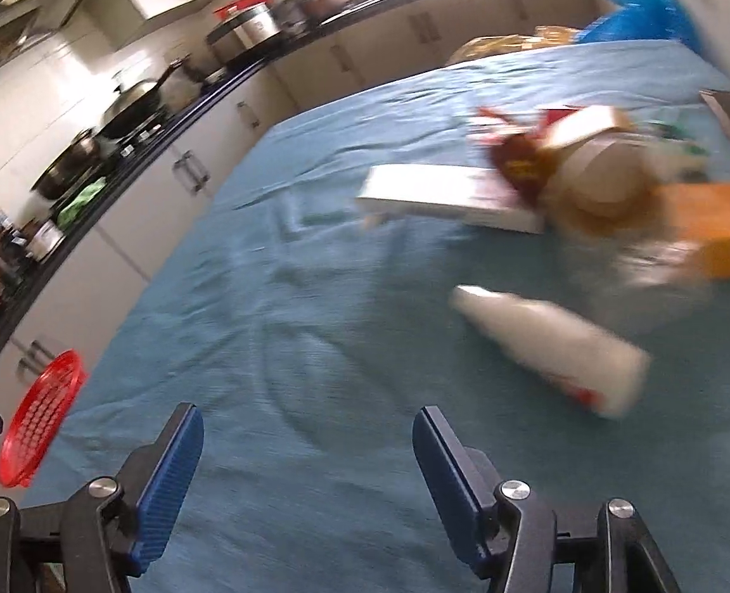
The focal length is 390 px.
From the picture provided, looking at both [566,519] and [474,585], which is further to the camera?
[474,585]

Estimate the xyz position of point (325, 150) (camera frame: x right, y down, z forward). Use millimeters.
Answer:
(-44, -179, 452)

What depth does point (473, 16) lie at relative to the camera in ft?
3.802

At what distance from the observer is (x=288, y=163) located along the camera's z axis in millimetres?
475

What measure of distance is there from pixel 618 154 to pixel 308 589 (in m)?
0.245

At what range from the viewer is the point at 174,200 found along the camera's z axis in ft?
3.637

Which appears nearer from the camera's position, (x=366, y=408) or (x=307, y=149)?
(x=366, y=408)

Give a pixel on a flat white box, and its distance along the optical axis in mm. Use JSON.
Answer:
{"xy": [447, 197], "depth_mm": 234}

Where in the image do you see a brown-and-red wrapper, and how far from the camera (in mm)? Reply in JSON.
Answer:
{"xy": [522, 156], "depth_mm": 203}

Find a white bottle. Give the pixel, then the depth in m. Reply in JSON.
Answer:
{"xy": [547, 353], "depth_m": 0.145}

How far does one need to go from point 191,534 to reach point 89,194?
1121mm

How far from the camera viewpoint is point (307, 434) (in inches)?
7.67

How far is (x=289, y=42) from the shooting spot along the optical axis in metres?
1.507

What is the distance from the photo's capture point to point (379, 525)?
147 mm

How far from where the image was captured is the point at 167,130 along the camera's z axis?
3.588 ft

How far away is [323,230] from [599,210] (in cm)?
21.9

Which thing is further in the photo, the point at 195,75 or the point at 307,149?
the point at 195,75

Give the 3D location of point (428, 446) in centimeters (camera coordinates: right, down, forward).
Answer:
(1.8, 4.1, 10.0)

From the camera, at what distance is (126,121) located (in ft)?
3.810

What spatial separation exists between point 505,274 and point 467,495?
0.525ft
